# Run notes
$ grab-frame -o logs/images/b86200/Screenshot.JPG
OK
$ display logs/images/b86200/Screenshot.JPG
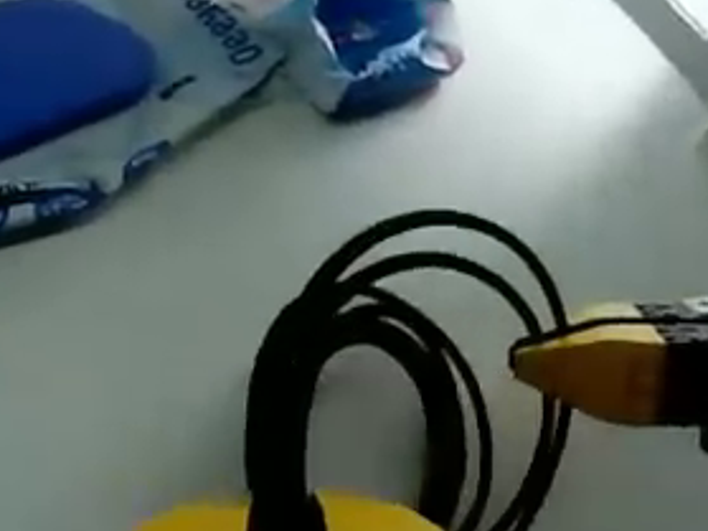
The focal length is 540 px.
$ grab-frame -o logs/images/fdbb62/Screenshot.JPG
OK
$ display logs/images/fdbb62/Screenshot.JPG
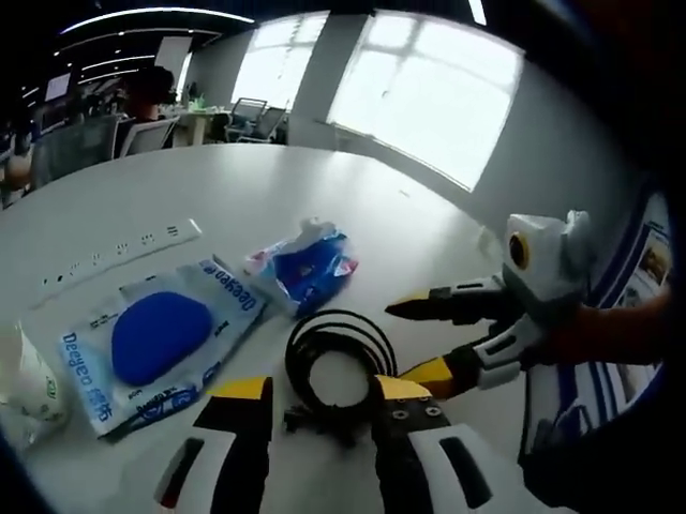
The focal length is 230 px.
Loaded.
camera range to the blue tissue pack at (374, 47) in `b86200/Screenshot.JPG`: 10.6 in
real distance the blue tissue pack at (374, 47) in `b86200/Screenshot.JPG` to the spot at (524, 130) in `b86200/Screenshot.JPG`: 4.5 in
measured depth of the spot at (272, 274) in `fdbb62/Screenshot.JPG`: 9.6 in
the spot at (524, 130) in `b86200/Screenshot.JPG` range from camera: 12.6 in
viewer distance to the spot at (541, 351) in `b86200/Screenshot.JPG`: 5.8 in
